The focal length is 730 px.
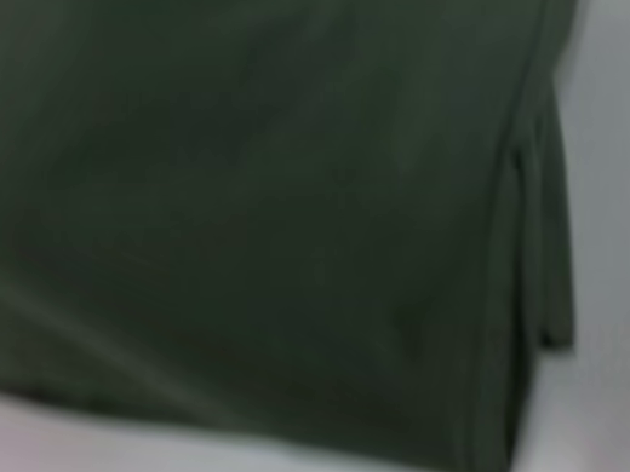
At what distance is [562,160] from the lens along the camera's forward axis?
0.828 feet

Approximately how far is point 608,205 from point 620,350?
0.159 ft

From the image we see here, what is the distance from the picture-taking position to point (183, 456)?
255mm

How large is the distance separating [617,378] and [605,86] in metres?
0.101

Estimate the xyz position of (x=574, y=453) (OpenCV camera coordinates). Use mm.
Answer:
(79, 66, 223)

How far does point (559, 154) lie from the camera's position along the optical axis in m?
0.254

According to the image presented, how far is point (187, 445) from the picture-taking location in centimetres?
25.6

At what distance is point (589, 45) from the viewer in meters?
0.263

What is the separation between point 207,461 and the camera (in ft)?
0.828

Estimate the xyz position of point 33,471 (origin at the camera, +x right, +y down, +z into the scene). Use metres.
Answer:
(-0.100, 0.084, 0.267)

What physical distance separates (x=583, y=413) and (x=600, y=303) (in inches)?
1.39

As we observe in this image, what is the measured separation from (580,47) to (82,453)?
0.229m

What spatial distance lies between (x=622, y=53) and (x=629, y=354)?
10.6 cm

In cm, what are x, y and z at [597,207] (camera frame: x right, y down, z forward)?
(9.4, -1.0, 24.4)

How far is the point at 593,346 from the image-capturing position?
23.1 centimetres

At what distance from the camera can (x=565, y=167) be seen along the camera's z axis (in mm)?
251

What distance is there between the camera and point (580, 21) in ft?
0.874

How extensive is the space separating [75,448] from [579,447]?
171 mm
